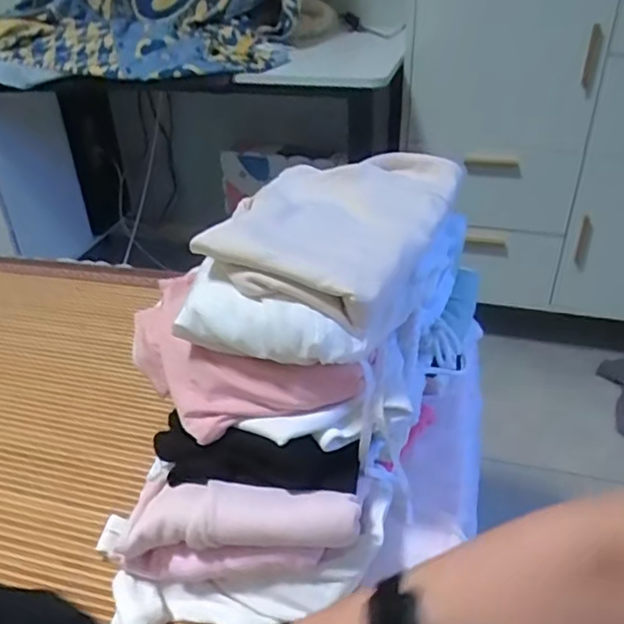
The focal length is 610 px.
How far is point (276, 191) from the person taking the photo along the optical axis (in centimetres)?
61.6

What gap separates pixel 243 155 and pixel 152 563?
1729mm

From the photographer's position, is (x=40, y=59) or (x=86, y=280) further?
(x=40, y=59)

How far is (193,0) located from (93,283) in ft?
3.441

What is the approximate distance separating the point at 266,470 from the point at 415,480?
0.183 meters

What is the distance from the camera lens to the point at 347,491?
1.740 feet

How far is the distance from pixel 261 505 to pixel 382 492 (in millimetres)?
130

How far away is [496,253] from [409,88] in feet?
1.459

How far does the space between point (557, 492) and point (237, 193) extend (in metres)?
1.376

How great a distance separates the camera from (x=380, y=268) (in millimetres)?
503

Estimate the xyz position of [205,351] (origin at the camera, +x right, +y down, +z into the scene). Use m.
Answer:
(-0.097, 0.035, 0.548)

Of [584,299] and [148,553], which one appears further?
[584,299]

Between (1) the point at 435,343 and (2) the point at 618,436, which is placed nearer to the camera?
(1) the point at 435,343

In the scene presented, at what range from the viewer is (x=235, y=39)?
1.406 meters

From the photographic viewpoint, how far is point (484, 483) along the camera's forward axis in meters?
1.217

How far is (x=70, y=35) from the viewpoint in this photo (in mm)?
1526

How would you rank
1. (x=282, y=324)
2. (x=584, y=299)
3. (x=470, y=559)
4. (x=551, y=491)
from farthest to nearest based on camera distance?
1. (x=584, y=299)
2. (x=551, y=491)
3. (x=282, y=324)
4. (x=470, y=559)

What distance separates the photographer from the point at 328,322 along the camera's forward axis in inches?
19.12

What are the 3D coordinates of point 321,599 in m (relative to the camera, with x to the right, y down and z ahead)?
(0.008, 0.242, 0.510)

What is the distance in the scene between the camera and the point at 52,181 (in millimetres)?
1866

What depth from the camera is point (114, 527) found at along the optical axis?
1.977 ft

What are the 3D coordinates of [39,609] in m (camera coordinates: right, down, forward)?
(-0.245, 0.266, 0.542)

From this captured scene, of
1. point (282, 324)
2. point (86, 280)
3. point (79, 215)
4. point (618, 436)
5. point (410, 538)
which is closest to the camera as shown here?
point (282, 324)
